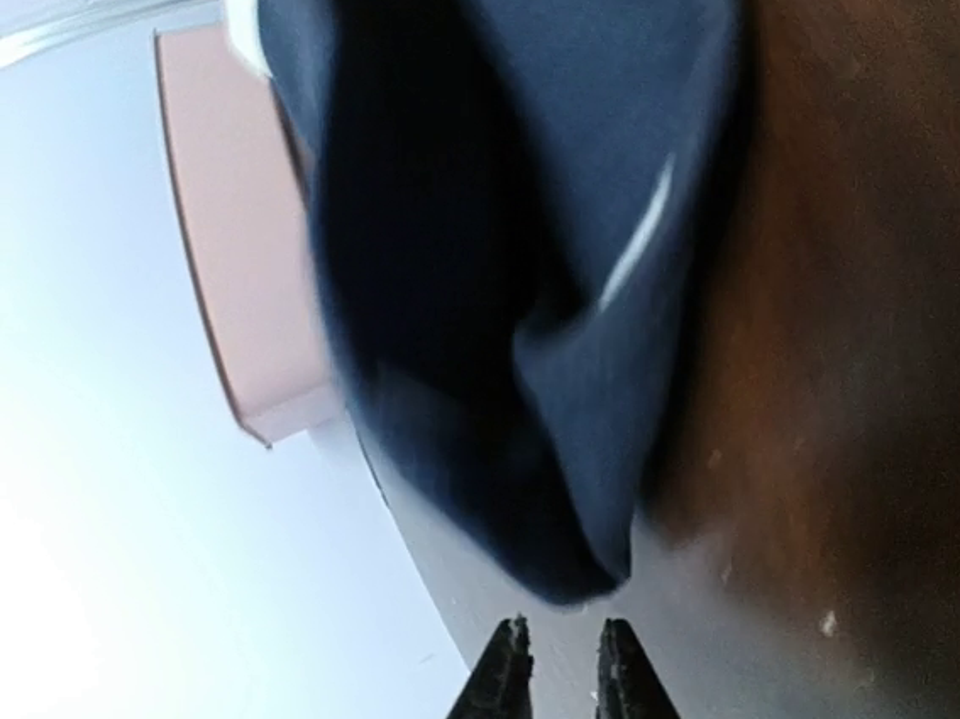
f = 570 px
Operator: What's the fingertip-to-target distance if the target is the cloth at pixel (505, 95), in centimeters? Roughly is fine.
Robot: 9 cm
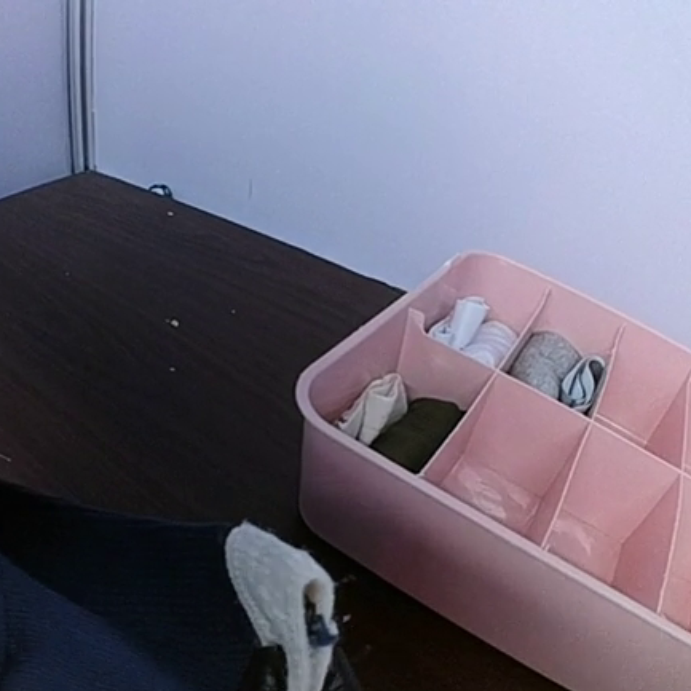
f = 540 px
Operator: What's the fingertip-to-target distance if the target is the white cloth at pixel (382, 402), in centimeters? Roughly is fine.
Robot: 18 cm
